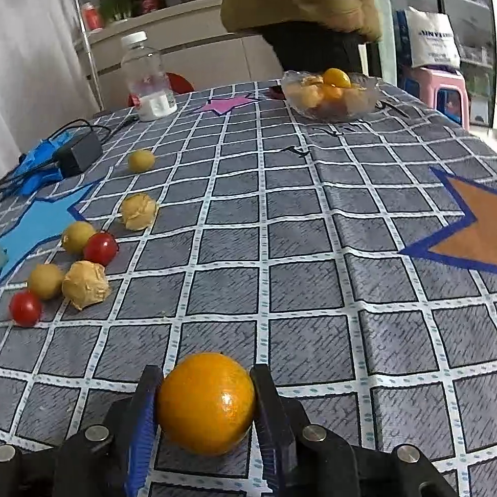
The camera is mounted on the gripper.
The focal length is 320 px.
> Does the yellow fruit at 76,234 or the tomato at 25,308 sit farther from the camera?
yellow fruit
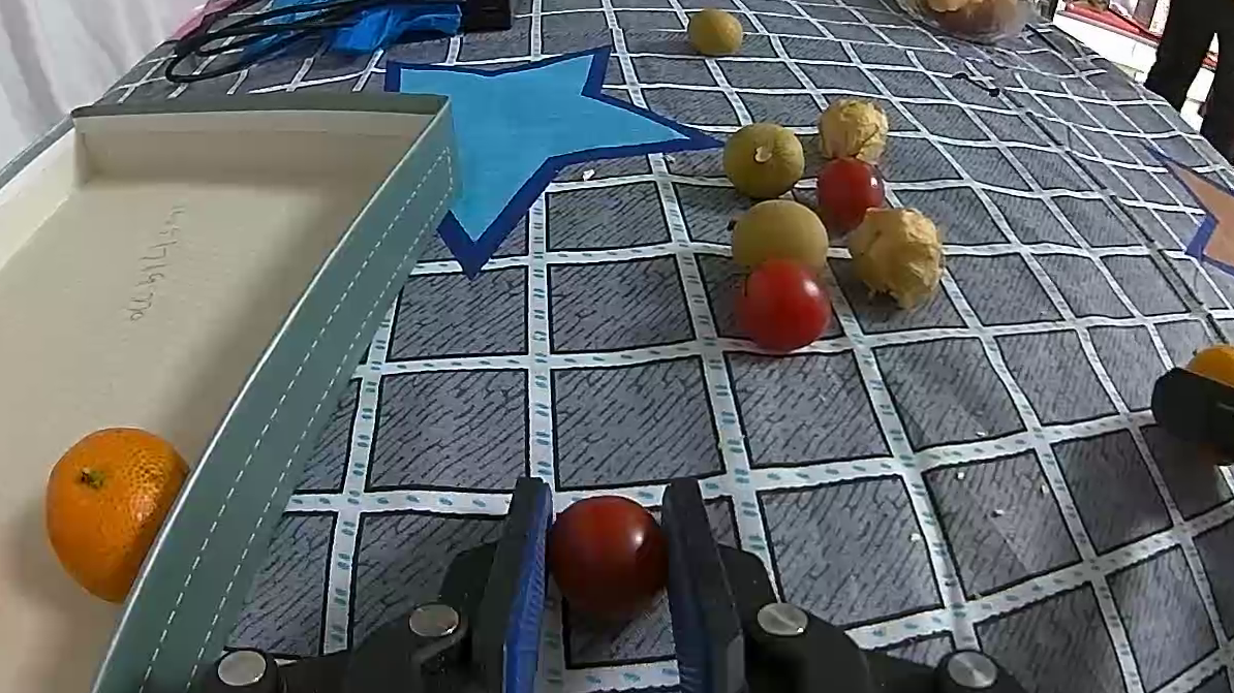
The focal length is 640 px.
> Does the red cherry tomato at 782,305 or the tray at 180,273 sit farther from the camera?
tray
